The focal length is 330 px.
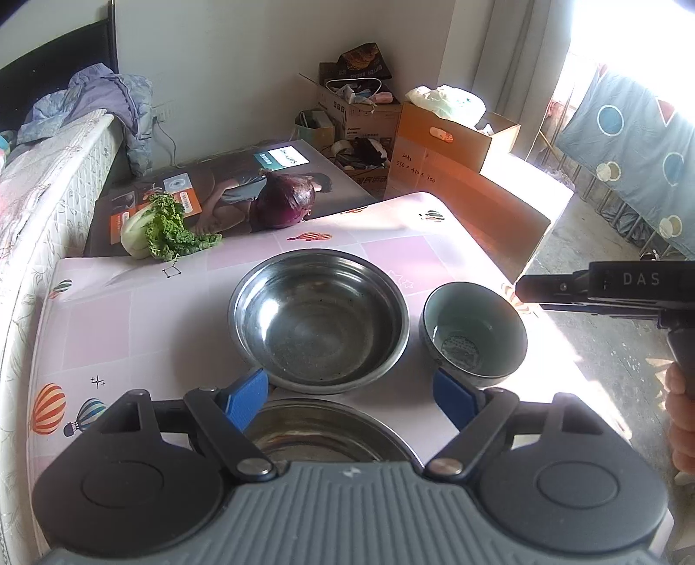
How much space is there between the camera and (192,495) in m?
0.047

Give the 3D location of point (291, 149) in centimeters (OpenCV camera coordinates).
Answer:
(-13.7, -34.9, 71.2)

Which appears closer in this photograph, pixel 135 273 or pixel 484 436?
pixel 484 436

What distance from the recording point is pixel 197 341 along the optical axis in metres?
0.308

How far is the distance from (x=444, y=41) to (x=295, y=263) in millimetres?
1257

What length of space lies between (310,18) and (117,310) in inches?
62.96

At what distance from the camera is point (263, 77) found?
131.3 centimetres

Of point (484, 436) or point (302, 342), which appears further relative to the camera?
point (302, 342)

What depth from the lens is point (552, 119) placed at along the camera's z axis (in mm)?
1816

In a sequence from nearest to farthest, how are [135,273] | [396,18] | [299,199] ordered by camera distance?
[135,273], [299,199], [396,18]

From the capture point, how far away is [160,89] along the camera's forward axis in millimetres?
1123

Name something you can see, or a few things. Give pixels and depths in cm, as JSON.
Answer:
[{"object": "leafy green cabbage", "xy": [161, 228], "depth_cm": 40.8}, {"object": "pink balloon-print tablecloth", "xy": [109, 330], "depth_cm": 29.8}, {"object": "purple-red cabbage", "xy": [285, 204], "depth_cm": 46.5}, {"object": "large round stainless-steel bowl", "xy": [319, 320], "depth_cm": 33.7}]

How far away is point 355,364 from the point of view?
0.306m

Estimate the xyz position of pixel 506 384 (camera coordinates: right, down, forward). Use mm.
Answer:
(169, 96, 310)

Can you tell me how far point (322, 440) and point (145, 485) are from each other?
0.673ft

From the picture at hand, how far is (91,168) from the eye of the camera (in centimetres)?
72.1

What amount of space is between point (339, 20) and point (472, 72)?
2.333 ft

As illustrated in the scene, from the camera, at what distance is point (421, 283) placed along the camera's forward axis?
15.70 inches
